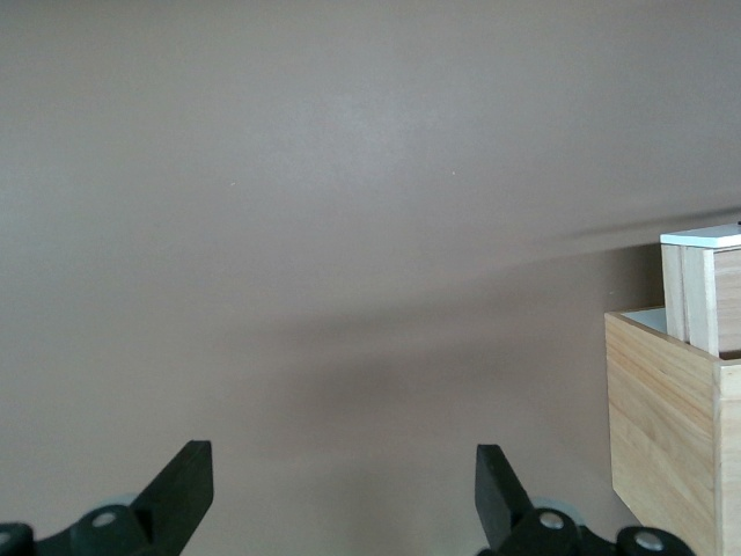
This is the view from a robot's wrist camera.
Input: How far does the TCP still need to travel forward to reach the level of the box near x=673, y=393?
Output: 0.279 metres
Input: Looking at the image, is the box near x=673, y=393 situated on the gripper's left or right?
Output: Right
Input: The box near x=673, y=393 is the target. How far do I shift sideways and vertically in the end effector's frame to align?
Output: 0.312 metres to the right / 0.074 metres down
